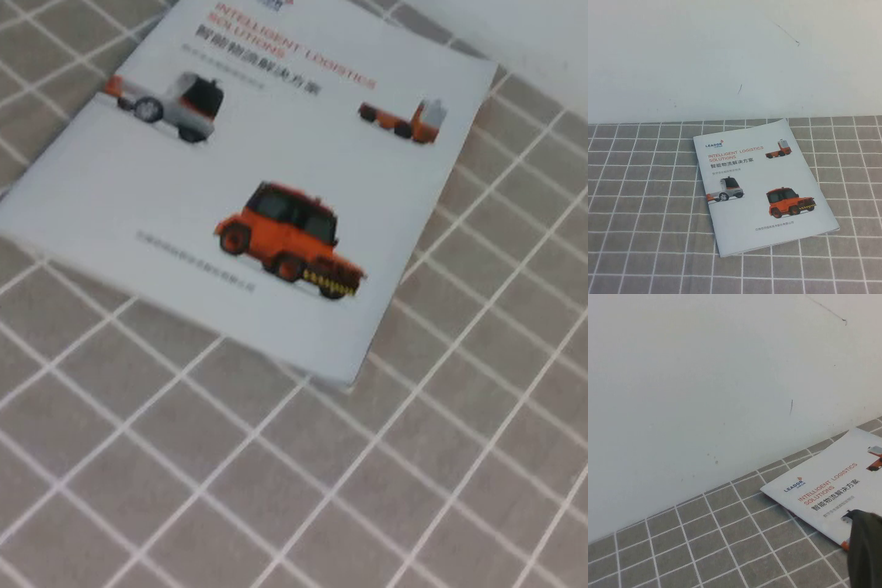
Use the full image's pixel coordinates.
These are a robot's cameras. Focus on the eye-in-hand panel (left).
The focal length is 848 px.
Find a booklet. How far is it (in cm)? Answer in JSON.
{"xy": [245, 153], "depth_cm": 51.6}
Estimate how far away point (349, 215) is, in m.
0.511
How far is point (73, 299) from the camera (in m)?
0.439
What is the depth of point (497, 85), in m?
0.611
